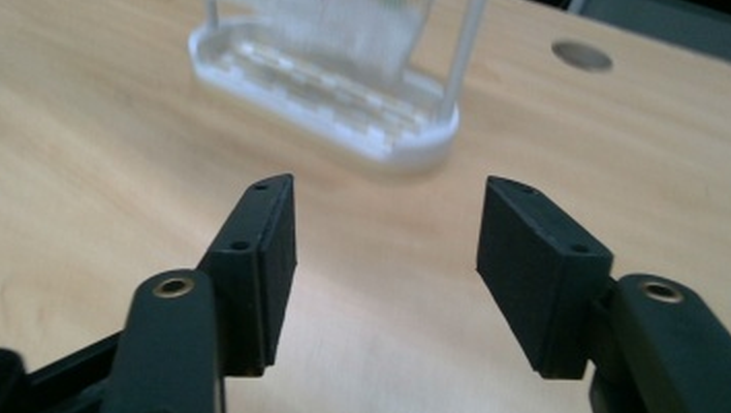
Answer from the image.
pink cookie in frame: no
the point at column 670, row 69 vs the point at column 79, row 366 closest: the point at column 79, row 366
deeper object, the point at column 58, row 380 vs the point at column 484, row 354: the point at column 484, row 354
